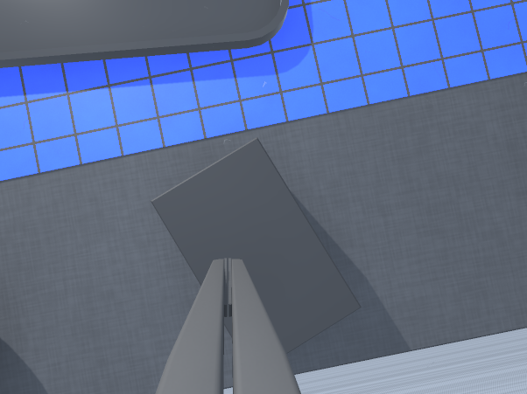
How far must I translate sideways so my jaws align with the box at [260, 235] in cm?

1.7 cm right

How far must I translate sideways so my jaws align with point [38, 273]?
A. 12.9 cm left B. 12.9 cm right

A. 12.9 cm left

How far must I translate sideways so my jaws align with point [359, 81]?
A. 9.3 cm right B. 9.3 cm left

A. 9.3 cm right

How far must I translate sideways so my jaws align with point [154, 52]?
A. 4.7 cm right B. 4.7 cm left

B. 4.7 cm left

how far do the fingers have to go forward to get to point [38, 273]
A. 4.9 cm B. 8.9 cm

A. 4.9 cm

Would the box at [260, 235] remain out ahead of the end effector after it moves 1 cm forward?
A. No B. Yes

B. Yes

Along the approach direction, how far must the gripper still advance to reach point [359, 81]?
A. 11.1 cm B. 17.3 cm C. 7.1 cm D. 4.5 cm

A. 11.1 cm

